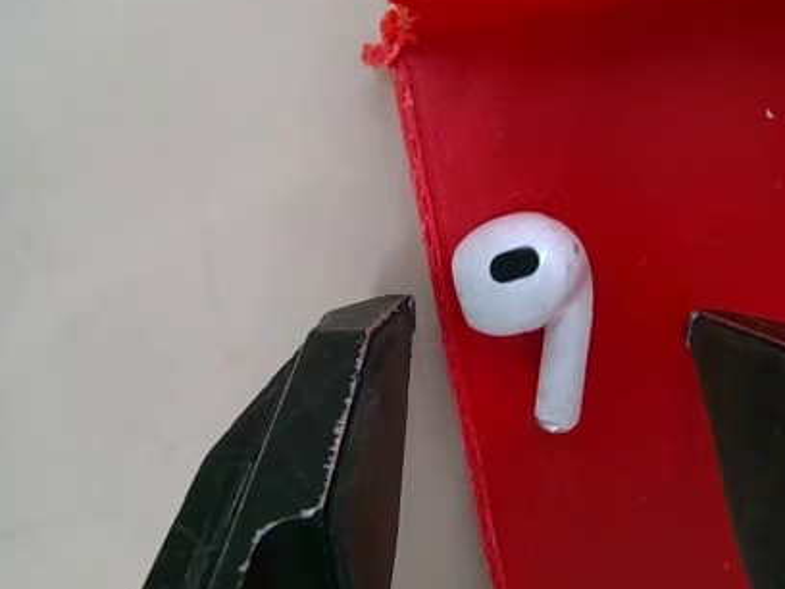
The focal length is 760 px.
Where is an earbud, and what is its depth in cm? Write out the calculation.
Position in the image: (522, 276)
Edges: (502, 216), (572, 426)
Size in pixels = √((572 - 502)² + (426 - 216)²) = 221 px
Actual size ≈ 3.1 cm
Distance from the camera = focal length × actual size / size in pixels = 760 × 3.1 / 221 = 10.7 cm
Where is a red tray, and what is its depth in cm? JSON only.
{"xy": [710, 83], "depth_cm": 10.1}
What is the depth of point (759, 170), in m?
0.105
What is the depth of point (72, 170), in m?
0.108
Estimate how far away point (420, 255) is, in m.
0.108
